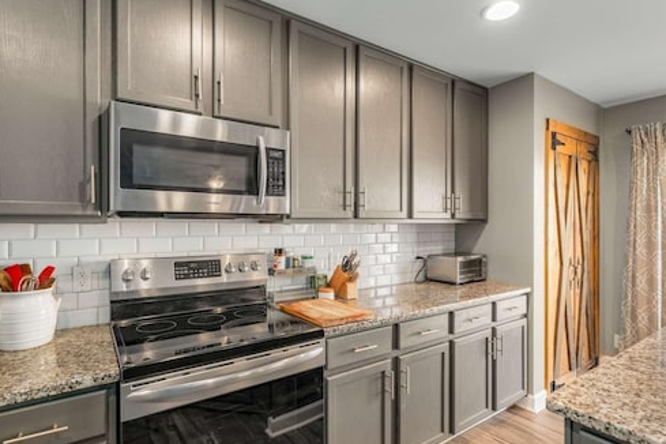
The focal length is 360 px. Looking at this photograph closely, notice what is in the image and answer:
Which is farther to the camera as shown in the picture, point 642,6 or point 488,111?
point 488,111

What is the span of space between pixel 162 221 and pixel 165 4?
3.26 feet

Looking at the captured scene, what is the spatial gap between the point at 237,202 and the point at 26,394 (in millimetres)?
1004

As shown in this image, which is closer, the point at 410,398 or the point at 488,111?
the point at 410,398

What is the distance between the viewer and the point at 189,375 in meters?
1.27

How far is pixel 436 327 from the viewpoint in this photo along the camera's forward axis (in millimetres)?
2129

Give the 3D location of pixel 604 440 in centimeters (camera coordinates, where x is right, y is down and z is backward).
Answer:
(68, 55, -93)

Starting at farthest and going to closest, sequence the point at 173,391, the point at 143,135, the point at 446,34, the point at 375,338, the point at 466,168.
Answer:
the point at 466,168
the point at 446,34
the point at 375,338
the point at 143,135
the point at 173,391

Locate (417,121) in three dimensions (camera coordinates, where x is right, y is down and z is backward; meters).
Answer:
(0.58, -0.70, -2.57)

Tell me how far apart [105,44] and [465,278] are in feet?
8.62

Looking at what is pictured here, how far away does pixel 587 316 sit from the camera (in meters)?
3.31

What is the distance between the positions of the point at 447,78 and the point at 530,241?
4.46ft

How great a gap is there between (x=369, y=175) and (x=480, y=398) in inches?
64.0

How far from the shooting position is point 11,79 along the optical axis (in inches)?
50.1

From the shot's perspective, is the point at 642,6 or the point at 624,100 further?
the point at 624,100

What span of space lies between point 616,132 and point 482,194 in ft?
5.20

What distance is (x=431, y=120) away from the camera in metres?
2.66

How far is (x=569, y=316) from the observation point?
306cm

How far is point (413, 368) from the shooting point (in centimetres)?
202

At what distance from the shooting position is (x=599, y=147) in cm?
351

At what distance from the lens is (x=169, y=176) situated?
153 cm

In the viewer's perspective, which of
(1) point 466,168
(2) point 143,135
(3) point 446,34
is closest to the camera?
(2) point 143,135

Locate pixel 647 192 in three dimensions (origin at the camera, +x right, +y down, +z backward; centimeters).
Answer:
(267, -25, -321)
